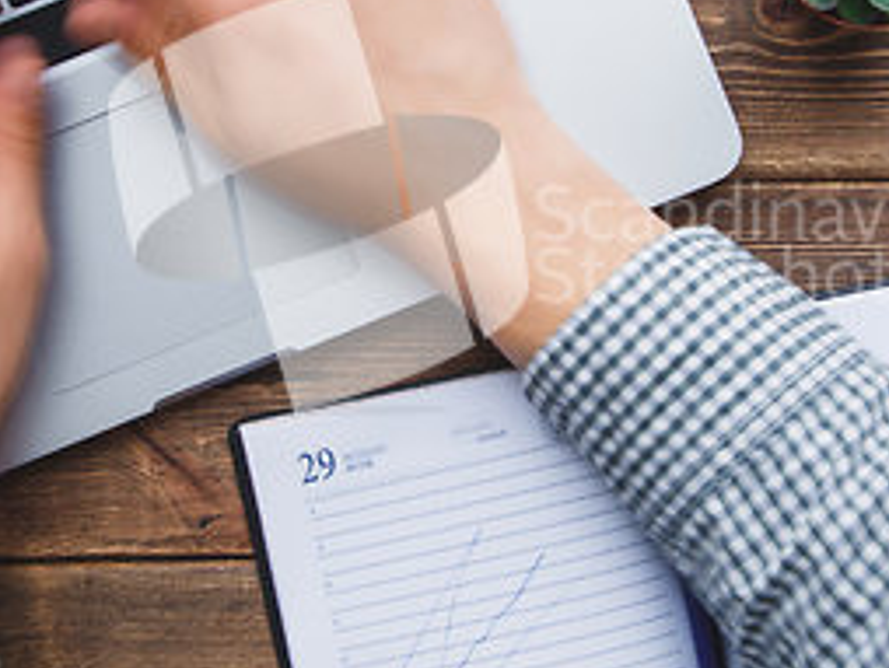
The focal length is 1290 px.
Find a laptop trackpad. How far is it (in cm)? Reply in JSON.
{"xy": [120, 288], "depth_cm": 39.3}
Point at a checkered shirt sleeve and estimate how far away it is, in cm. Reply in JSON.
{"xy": [876, 533], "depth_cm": 34.9}
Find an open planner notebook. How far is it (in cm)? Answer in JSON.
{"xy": [561, 575], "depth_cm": 41.3}
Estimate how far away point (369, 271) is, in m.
0.400
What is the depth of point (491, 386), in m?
0.417
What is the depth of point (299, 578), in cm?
41.7
